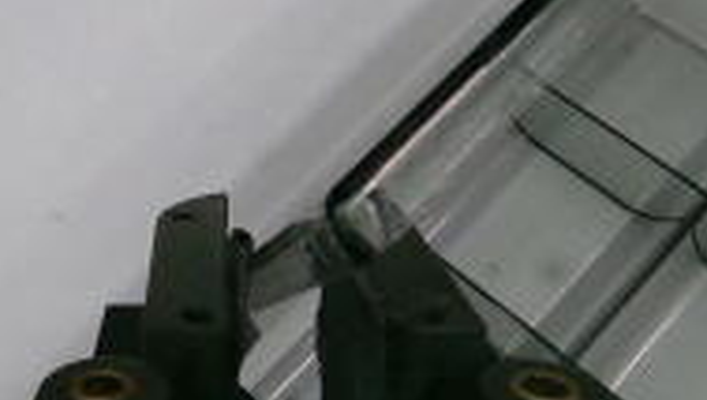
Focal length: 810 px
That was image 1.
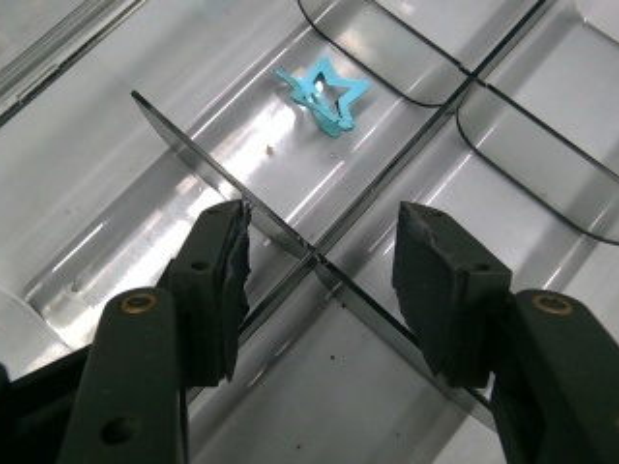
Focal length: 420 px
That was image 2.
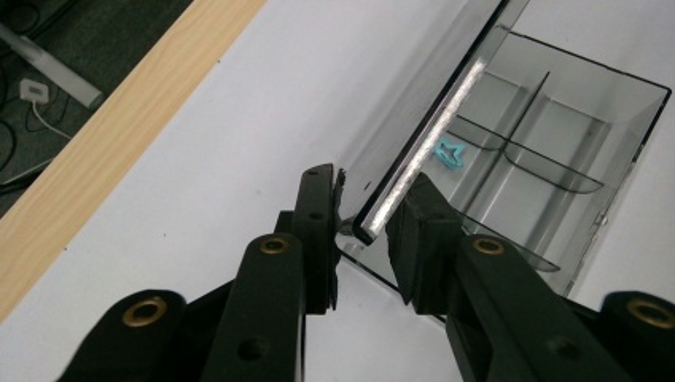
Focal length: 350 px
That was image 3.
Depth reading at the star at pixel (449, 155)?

approximately 247 millimetres

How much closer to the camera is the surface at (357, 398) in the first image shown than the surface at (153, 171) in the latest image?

191 millimetres

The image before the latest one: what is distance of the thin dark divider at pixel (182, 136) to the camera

approximately 99 millimetres

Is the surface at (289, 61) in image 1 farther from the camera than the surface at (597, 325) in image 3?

yes

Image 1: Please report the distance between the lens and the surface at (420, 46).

approximately 270 millimetres

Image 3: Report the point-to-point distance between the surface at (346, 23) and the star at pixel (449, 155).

approximately 154 millimetres

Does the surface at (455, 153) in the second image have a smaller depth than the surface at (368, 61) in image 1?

yes

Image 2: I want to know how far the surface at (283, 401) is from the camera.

approximately 108 millimetres

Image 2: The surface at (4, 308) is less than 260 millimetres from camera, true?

yes

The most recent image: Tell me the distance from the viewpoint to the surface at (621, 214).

approximately 221 millimetres

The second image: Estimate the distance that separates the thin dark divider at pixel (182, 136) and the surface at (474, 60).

approximately 94 millimetres

